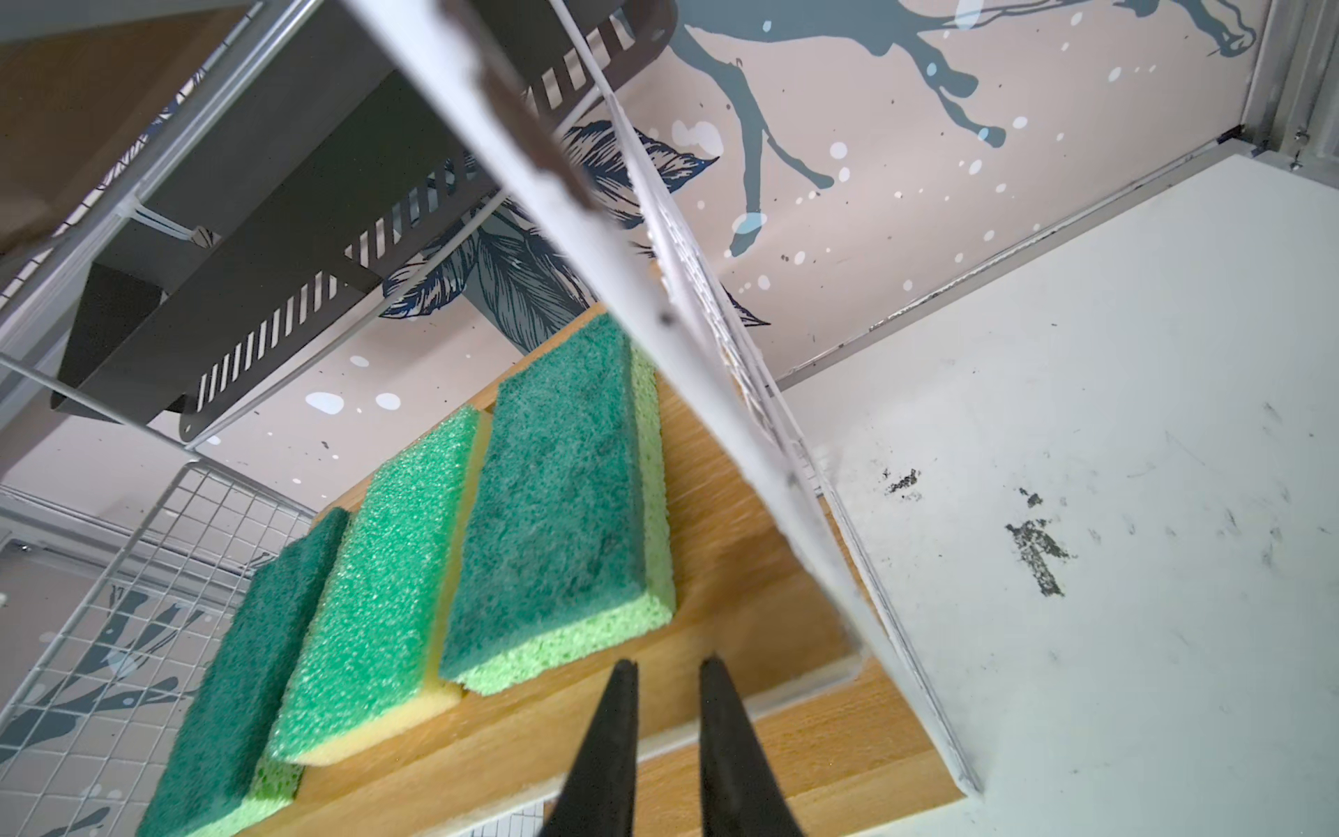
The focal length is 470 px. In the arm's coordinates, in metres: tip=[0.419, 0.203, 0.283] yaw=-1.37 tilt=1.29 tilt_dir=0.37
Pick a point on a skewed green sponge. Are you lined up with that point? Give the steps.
Skewed green sponge: at (569, 570)
Going straight down, the gripper lands at: (905, 819)
Offset right in the image ≈ -0.026 m
Offset up in the image ≈ 0.028 m
Image right, in the arm's axes = (cos(yaw), sin(yaw)) = (cos(-1.37), sin(-1.37)) = (0.199, -0.980)
Image up, in the arm's axes = (-sin(yaw), cos(yaw)) = (0.980, 0.199)
Move = offset right × image right + offset up × image up = -0.026 × (0.199, -0.980) + 0.028 × (0.980, 0.199) = (0.022, 0.031) m
Goal = tip + move = (0.419, 0.203) + (0.022, 0.031) = (0.441, 0.234) m
Length of the move = √(0.022² + 0.031²) = 0.038 m
Lined up (within 0.02 m)? 0.038 ≥ 0.02, so no
